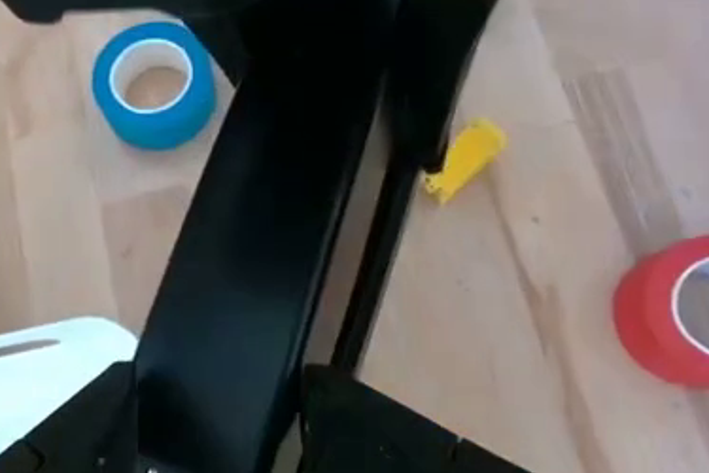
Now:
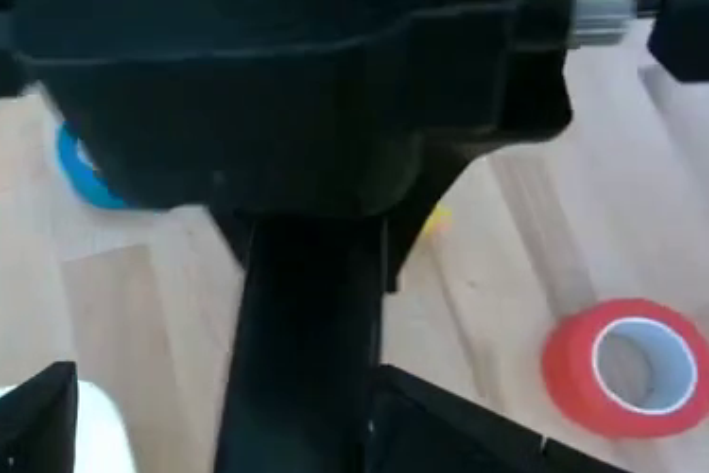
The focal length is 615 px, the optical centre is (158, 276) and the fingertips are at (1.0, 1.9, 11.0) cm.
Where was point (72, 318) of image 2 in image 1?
[111, 259]
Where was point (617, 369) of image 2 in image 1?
[703, 313]
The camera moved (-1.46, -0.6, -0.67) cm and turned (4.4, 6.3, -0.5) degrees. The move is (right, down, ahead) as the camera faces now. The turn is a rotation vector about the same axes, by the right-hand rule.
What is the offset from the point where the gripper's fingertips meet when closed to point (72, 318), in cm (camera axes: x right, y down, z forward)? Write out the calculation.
Match in image 1: (111, 259)
Lens distortion: small
With the camera's turn undone = (111, 259) rotated by (-4.4, -6.3, 0.5) degrees = (42, 306)
Disparity in x = 42 - 72 = -30 px
Pixels from centre = 42 - 158 = -116 px
Depth = (focal length * move right - pixels from centre * move ahead) / disparity = (615 * (-1.46) - (-116) * (-0.67)) / (-30) = (-897.9 - 77.72) / (-30) = -975.62 / (-30) = 32.5 cm
Right of the camera = (x - centre x) * depth / focal length = (72 - 158) * 32.5 / 615 = -4.5 cm
Down from the camera = (y - centre y) * depth / focal length = (318 - 276) * 32.5 / 615 = 2.2 cm
Offset = (right, down, depth) - fingertips = (-4.5, 2.2, 32.5) - (1.0, 1.9, 11.0) = (-5.5, 0.3, 21.5) cm
Between the fingers? no
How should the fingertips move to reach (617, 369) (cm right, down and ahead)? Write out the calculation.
Match in image 1: (703, 313)
Lens distortion: small
With the camera's turn undone = (703, 313) rotated by (-4.4, -6.3, 0.5) degrees = (595, 360)
Disparity in x = 595 - 617 = -22 px
Pixels from centre = 595 - 158 = 437 px
Depth = (focal length * move right - pixels from centre * move ahead) / disparity = (615 * (-1.46) - 437 * (-0.67)) / (-22) = (-897.9 - (-292.79)) / (-22) = -605.11 / (-22) = 27.5 cm
Right of the camera: about 20.8 cm
Down from the camera: about 4.3 cm
Offset = (right, down, depth) - fingertips = (20.8, 4.3, 27.5) - (1.0, 1.9, 11.0) = (19.8, 2.4, 16.5) cm
Between the fingers? no
